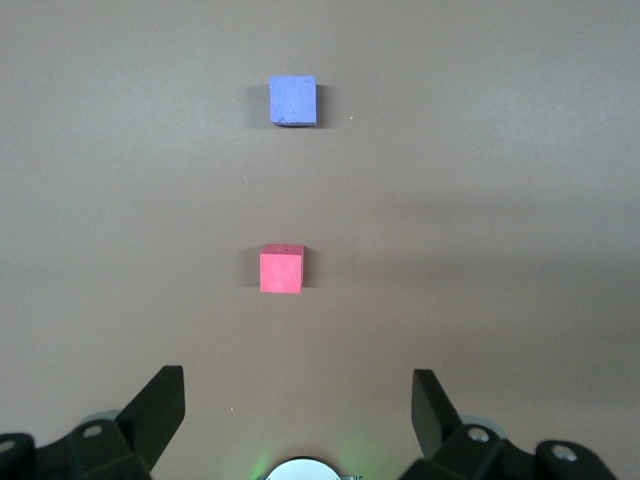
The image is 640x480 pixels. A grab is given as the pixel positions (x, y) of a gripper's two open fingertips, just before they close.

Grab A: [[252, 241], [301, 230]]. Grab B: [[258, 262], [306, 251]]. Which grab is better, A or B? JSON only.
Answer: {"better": "B", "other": "slips"}

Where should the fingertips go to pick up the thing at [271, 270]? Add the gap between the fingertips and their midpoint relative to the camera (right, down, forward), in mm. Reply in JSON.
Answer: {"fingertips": [[257, 266], [309, 268]], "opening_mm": 80, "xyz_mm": [-61, 36, 593]}

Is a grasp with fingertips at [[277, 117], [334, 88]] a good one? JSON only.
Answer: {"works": false, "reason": "finger_hits_object"}

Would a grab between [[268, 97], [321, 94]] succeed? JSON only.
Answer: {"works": true}

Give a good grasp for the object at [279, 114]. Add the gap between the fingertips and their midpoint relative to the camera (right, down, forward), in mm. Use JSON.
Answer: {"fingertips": [[265, 103], [323, 103]], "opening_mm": 81, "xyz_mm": [-40, -197, 539]}

